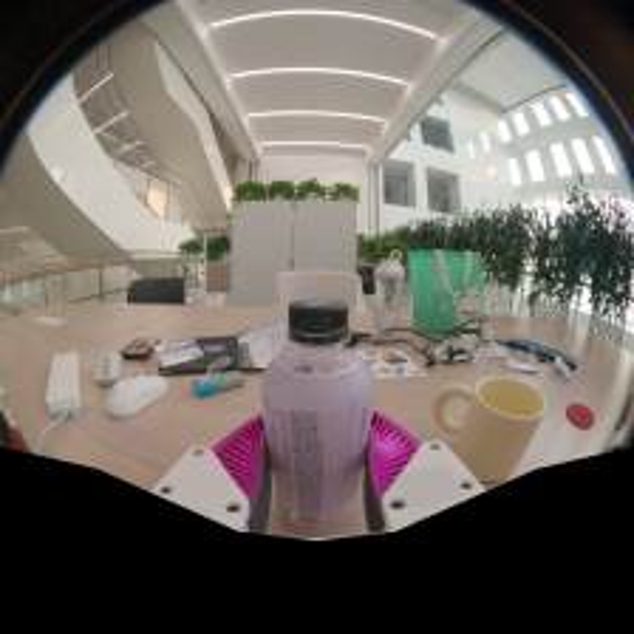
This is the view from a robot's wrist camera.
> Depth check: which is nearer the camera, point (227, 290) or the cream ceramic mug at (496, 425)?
cream ceramic mug at (496, 425)
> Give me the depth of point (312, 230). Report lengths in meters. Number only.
2.981
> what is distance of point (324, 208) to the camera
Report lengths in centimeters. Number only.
292.6
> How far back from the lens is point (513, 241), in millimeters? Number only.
2231
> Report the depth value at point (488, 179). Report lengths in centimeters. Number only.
434.1
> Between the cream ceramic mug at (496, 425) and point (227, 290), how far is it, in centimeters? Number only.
332.9
